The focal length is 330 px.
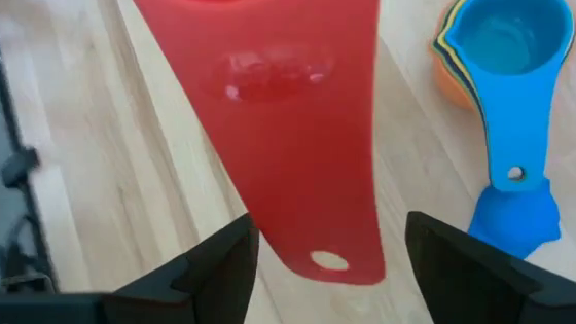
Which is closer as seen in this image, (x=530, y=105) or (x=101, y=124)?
(x=530, y=105)

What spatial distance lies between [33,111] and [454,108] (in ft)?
1.537

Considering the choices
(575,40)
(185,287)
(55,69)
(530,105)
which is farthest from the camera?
(55,69)

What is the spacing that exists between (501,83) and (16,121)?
51.4 cm

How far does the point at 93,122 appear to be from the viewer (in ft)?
1.252

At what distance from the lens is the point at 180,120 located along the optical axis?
1.137 feet

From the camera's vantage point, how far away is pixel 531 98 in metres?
0.194

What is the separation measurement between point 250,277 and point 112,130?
0.339 metres

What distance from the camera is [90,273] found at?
355 mm

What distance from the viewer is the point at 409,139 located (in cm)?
27.6

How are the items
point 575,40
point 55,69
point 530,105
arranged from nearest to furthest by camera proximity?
1. point 530,105
2. point 575,40
3. point 55,69

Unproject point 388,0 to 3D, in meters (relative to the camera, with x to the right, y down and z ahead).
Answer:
(0.090, -0.145, 0.298)

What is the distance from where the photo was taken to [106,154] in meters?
0.370

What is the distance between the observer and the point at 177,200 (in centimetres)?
33.5

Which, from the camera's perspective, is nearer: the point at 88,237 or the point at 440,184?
the point at 440,184

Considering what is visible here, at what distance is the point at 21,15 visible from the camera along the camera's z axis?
0.442 meters

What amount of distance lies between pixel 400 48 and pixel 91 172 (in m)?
0.345

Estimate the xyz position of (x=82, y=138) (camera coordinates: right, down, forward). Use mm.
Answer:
(-232, -27, 383)

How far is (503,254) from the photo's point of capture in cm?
7.2

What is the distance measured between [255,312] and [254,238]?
22.9 centimetres

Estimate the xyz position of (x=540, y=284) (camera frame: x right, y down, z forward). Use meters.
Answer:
(0.046, 0.022, 0.058)

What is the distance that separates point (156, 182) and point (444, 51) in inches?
11.27
